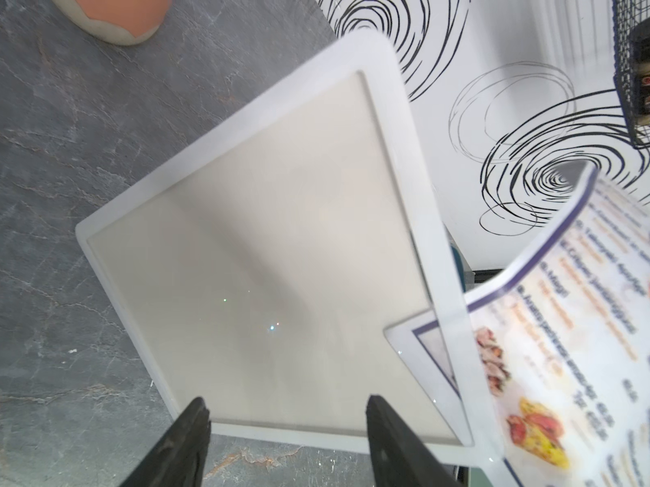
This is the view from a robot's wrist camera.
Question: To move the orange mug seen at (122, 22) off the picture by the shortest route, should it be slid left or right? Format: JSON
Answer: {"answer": "left"}

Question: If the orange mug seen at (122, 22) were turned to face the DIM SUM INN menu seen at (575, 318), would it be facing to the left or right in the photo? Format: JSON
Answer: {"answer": "right"}

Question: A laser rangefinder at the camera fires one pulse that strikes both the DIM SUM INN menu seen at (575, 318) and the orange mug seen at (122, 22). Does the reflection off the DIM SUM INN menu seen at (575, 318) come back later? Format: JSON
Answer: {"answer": "no"}

